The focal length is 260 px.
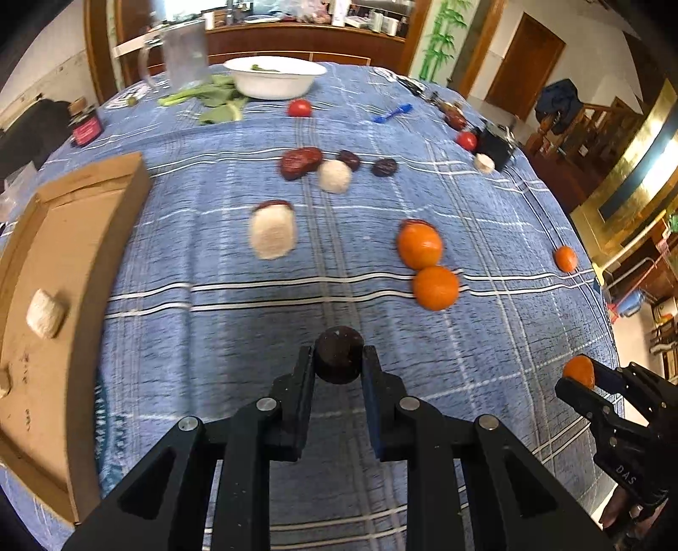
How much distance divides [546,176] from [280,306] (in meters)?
3.03

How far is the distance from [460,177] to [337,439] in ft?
0.96

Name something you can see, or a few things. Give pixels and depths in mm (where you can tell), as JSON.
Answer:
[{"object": "pale chunk", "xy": [45, 314]}, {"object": "glass jug", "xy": [184, 53]}, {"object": "dark round date", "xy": [339, 354], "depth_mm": 112}, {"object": "white bowl", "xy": [273, 76], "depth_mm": 252}, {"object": "small jar", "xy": [85, 125]}, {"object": "cardboard box", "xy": [106, 237]}]

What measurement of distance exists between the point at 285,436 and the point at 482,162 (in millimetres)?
365

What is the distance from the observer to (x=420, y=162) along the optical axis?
0.885 ft

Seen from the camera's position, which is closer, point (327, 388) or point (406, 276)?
point (327, 388)

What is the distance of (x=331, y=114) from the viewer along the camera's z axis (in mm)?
295

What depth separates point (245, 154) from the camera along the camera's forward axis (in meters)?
0.23

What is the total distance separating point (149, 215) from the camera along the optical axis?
0.594 feet

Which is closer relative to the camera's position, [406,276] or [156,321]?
[156,321]

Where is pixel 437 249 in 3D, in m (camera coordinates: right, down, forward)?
(0.071, -0.026, 0.175)

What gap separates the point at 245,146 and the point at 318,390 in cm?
24.9

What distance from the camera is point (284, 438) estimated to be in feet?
0.21

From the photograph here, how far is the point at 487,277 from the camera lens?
0.665ft

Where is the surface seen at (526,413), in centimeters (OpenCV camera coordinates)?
(14.7, 10.0, 14.5)

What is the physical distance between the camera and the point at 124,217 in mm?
153

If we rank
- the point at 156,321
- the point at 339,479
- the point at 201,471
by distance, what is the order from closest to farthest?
the point at 201,471 → the point at 339,479 → the point at 156,321

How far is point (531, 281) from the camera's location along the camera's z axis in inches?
8.30
